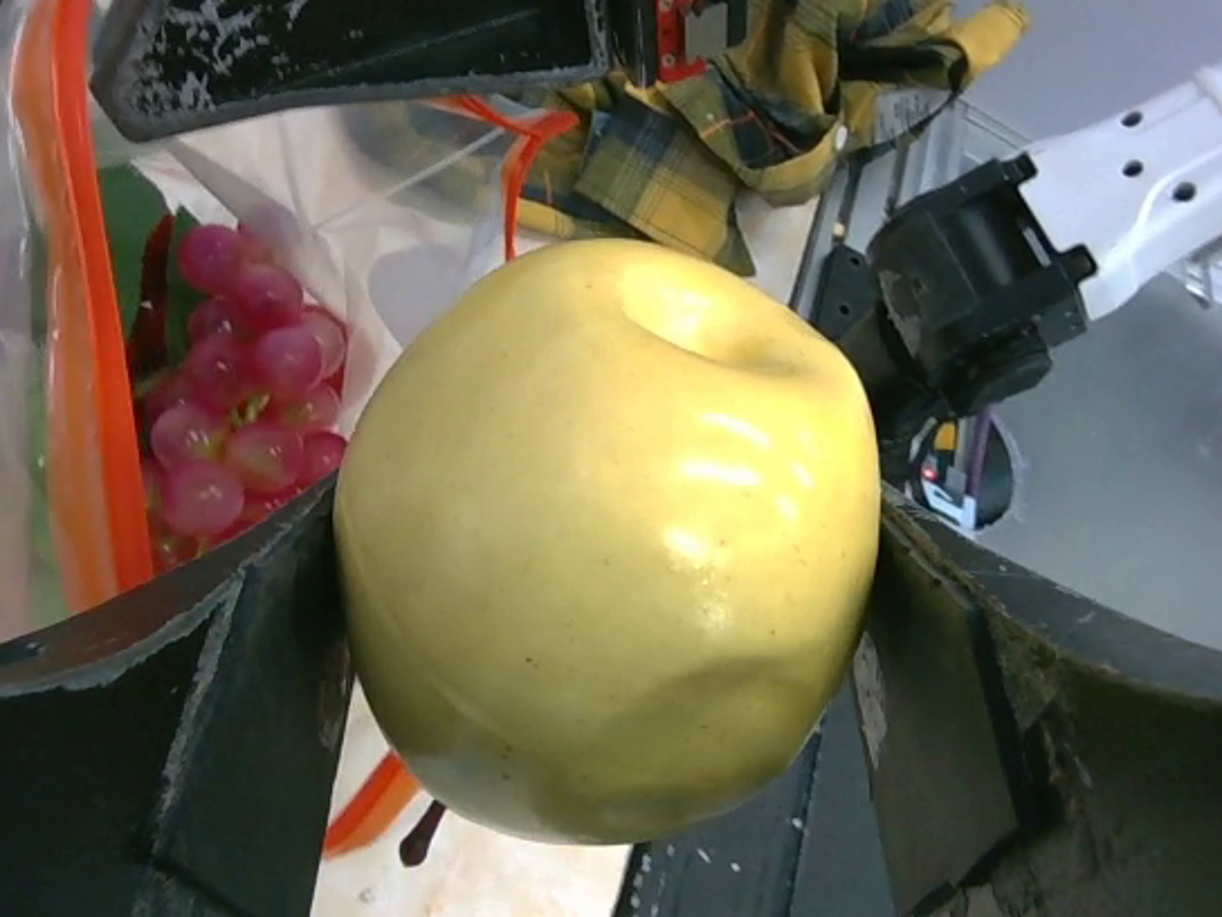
How much jaw opening does the yellow pear-like fruit require? Use meters. 0.066
